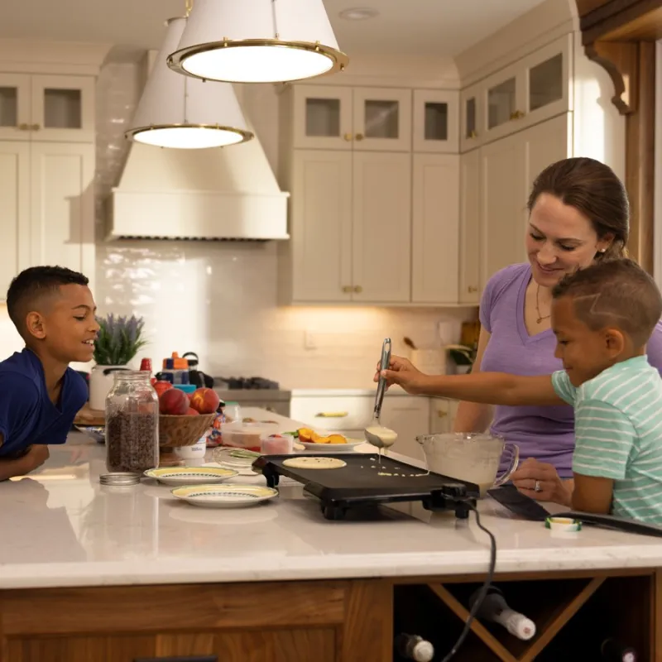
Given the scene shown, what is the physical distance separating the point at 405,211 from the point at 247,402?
1.47 metres

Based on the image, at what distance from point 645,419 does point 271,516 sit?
62cm

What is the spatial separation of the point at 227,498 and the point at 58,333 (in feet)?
2.69

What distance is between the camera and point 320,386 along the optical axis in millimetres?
6105

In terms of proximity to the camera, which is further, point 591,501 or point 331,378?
point 331,378

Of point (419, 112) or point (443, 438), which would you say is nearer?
point (443, 438)

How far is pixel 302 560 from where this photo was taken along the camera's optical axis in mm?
1382

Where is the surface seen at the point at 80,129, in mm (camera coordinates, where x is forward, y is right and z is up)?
(5484, -1358, 1093)

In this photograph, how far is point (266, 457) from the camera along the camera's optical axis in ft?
6.42

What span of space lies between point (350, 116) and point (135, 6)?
1.43 meters

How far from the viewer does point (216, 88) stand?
3.33 m

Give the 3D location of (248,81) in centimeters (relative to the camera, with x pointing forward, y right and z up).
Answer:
(264, -21, 65)

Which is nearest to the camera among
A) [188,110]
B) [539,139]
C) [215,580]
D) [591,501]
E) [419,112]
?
[215,580]

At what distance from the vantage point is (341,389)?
5.62 m

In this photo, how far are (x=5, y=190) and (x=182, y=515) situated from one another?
4.15 m

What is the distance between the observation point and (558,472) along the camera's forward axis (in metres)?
2.16

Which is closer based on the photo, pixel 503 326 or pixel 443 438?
pixel 443 438

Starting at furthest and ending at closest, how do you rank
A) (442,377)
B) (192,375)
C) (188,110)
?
(192,375) > (188,110) > (442,377)

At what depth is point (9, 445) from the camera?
218 cm

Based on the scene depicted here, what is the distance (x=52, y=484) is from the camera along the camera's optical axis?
80.7 inches

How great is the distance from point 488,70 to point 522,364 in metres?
3.59

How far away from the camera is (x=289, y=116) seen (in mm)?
5812

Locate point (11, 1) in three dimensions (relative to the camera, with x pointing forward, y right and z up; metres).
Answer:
(4.77, -1.51, 1.56)
